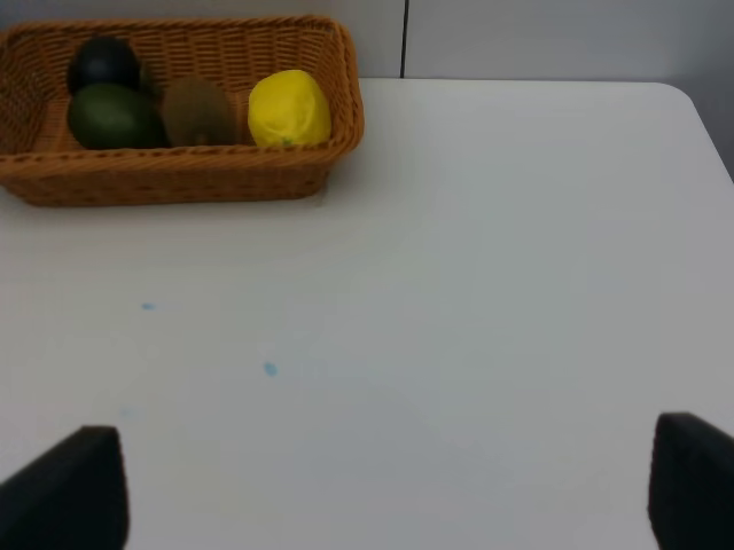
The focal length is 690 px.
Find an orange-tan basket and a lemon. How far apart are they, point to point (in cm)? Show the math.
Orange-tan basket: at (47, 169), depth ≈ 42.0 cm
Lemon: at (289, 105), depth ≈ 46.4 cm
Gap in the image plane ≈ 14.9 cm
Depth gap = 46.4 − 42.0 = 4.4 cm
Total distance = √(gap in the image plane² + depth gap²) = √(14.9² + 4.4²) = 15.5 cm
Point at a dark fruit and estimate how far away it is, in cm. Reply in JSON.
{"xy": [106, 60], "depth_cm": 49.8}
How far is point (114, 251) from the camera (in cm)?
46.0
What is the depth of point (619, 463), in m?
0.365
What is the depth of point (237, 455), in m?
0.364
